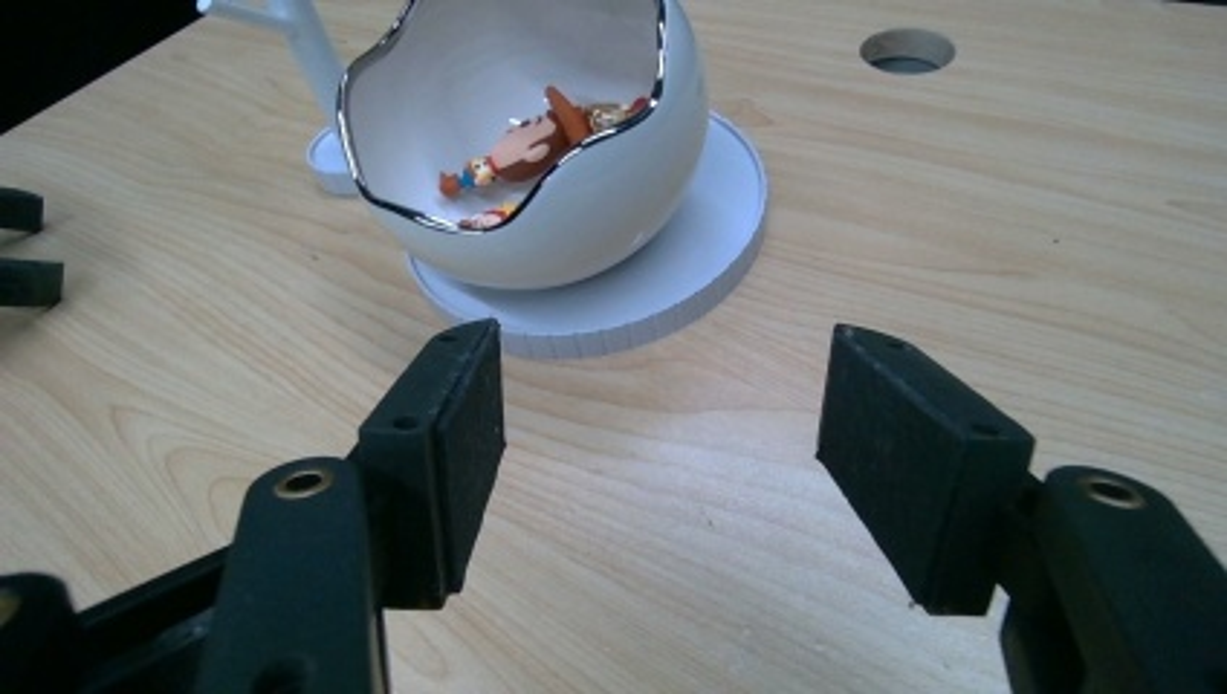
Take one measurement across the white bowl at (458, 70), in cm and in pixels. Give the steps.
Actual size: about 13.0 cm
Opposite edges: (345, 144), (701, 144)
Size in pixels = 701 - 345 = 356 px
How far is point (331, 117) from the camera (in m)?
0.33
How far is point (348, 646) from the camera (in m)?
0.05
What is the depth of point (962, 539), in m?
0.07
